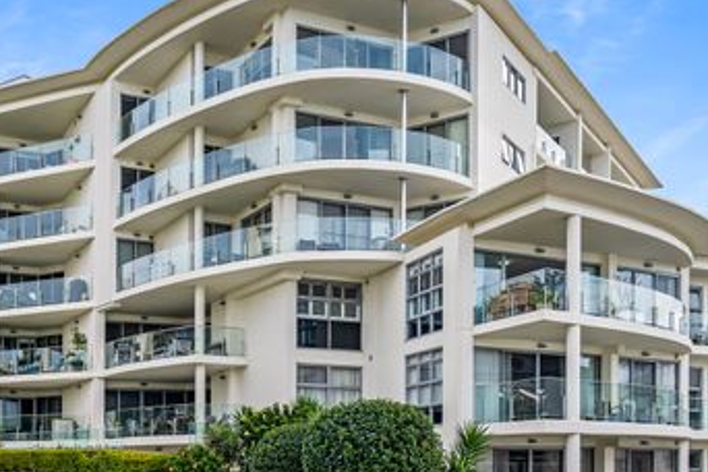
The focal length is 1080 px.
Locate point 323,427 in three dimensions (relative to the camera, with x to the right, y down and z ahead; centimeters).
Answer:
(-63, 397, 2252)

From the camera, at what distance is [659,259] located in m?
32.0

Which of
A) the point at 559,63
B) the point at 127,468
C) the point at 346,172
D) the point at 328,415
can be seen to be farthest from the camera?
the point at 559,63

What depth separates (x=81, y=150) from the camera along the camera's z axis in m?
41.2

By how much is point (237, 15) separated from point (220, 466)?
52.9 ft

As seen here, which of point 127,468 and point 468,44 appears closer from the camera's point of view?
point 127,468

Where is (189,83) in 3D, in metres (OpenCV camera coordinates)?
(-5.47, -5.06, 35.78)

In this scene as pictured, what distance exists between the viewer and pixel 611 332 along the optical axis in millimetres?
27467

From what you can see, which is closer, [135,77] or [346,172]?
[346,172]

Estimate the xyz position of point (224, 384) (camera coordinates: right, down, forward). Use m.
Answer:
(-4.31, 4.93, 35.93)

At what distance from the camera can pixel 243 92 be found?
109 feet

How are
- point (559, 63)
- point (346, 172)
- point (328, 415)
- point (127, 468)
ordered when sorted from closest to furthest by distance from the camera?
point (328, 415), point (127, 468), point (346, 172), point (559, 63)

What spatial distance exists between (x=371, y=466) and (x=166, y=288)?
630 inches

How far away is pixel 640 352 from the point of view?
1213 inches

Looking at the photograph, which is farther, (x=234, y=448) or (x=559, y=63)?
(x=559, y=63)

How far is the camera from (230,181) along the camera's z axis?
33.3 meters

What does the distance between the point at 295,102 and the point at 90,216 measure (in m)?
11.2

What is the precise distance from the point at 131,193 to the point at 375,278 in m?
10.5

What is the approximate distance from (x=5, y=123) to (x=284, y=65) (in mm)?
17222

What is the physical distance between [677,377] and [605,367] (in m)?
2.45

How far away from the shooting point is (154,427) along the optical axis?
3545 centimetres

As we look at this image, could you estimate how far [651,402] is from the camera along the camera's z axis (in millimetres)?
28409

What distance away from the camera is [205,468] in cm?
2470
